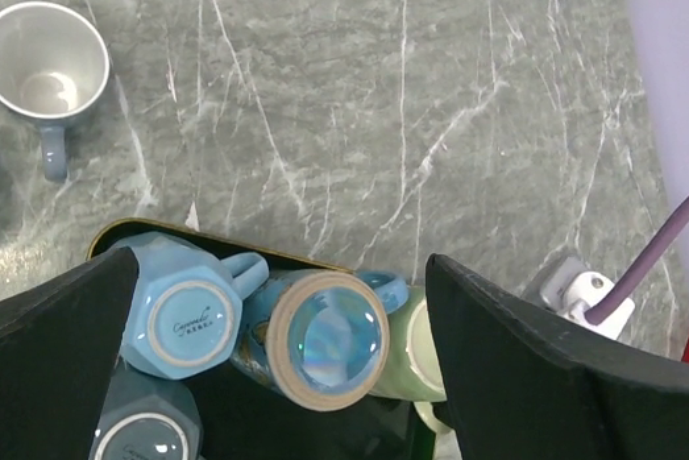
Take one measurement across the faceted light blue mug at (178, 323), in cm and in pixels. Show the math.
True size ≈ 7.3 cm
Opposite edges: (167, 378), (195, 247)
Size in pixels = √((195 - 167)² + (378 - 247)²) = 134 px
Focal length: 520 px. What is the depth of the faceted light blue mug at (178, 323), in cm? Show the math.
Distance from the camera = focal length × true size / size in pixels = 520 × 7.3 / 134 = 28.3 cm
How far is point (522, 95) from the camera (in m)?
0.57
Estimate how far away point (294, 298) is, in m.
0.30
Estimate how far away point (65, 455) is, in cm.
10.7
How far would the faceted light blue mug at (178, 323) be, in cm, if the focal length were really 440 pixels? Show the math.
Distance from the camera = focal length × true size / size in pixels = 440 × 7.3 / 134 = 24.0 cm
